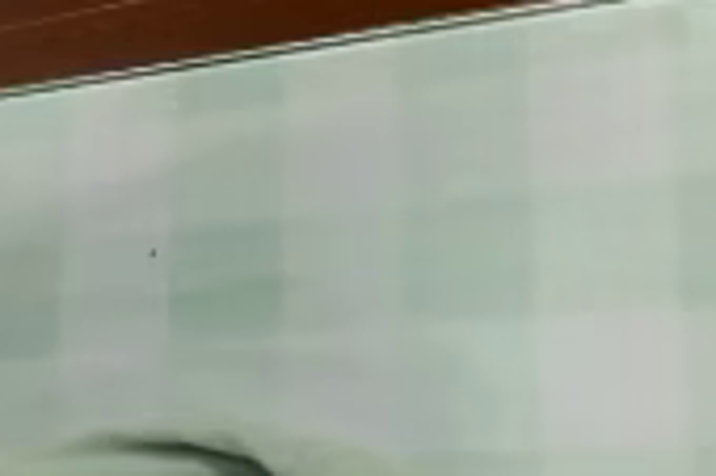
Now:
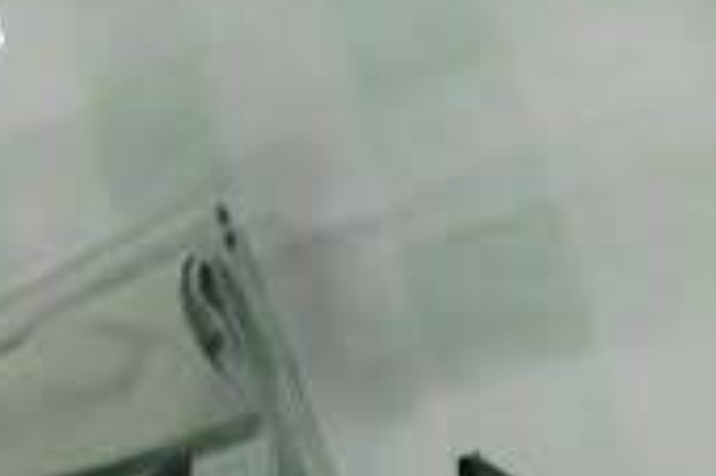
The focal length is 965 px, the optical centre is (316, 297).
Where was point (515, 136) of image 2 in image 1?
out of view
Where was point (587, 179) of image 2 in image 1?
out of view
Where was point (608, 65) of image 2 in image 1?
out of view
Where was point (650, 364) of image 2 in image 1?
out of view
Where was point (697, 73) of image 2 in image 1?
out of view
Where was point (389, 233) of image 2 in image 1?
out of view
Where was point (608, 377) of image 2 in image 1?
out of view
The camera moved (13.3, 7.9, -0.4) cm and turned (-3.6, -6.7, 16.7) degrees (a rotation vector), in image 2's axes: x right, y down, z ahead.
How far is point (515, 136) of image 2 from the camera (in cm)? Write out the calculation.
Same point in image 1: out of view, so can't triangulate
Depth by eye: about 23.7 cm
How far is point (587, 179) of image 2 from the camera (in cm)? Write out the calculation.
Same point in image 1: out of view, so can't triangulate
Depth by eye: about 22.9 cm
